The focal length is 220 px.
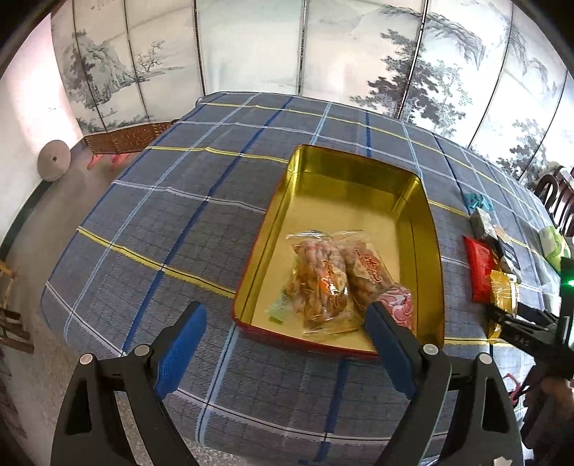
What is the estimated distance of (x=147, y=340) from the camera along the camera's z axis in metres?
0.170

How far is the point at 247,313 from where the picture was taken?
18.8cm

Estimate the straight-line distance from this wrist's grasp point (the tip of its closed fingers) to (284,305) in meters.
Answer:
0.062

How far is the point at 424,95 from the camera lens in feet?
2.264

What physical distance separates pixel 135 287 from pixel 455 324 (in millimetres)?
364

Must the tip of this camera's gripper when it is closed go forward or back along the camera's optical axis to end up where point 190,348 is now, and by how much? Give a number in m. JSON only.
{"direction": "back", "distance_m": 0.047}

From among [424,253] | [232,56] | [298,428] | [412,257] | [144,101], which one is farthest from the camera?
[144,101]

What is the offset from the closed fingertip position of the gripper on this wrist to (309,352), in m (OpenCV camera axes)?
(0.021, 0.061, 0.046)

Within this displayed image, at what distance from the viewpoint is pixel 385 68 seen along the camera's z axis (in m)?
0.655

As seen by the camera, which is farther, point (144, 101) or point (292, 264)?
point (144, 101)

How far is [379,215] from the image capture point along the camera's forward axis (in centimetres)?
27.1

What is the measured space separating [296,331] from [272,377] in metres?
0.048

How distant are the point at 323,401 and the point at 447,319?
0.165 meters

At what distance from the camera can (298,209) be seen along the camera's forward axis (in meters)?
0.270

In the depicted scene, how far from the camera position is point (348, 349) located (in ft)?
0.441

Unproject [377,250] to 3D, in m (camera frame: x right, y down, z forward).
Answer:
(0.107, 0.007, 0.242)

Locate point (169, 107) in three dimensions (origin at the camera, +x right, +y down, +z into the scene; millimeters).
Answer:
(-694, -817, 999)

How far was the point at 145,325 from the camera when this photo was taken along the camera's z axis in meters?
0.178

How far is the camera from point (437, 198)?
30.5 centimetres

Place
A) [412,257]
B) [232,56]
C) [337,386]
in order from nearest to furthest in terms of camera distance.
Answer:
[337,386] → [412,257] → [232,56]

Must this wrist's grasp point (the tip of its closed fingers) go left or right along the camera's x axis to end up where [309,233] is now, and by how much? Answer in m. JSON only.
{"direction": "right", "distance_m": 0.022}

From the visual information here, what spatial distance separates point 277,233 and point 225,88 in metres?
1.057

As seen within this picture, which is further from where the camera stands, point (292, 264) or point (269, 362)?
point (292, 264)

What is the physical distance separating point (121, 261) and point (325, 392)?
26.4cm

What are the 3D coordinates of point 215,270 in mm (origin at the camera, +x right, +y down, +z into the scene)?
(-73, 27, 218)

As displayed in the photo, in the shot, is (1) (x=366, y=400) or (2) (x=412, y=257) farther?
(2) (x=412, y=257)
